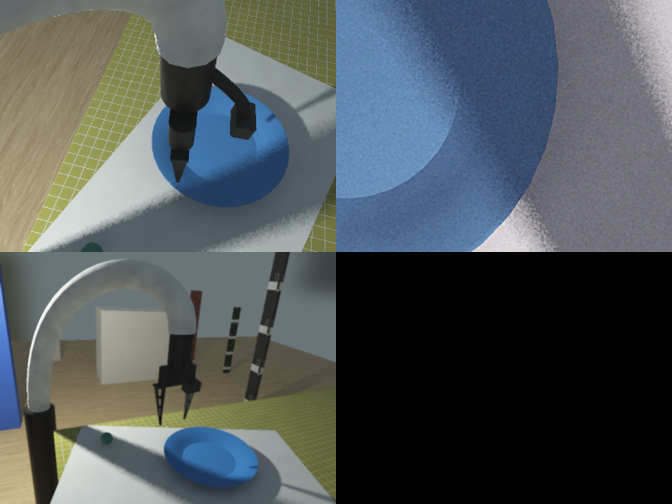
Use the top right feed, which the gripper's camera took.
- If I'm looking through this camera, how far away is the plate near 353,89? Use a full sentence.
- The plate near 353,89 has a depth from the camera of 201 millimetres.
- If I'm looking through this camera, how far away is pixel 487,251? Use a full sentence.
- Pixel 487,251 has a depth from the camera of 217 millimetres.
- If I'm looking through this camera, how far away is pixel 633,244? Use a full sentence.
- Pixel 633,244 has a depth from the camera of 220 millimetres.
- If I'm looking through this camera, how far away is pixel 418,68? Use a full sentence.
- Pixel 418,68 has a depth from the camera of 201 millimetres.
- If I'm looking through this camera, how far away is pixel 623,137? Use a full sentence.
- Pixel 623,137 has a depth from the camera of 213 millimetres.
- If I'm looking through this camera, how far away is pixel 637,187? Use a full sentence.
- Pixel 637,187 has a depth from the camera of 216 millimetres.
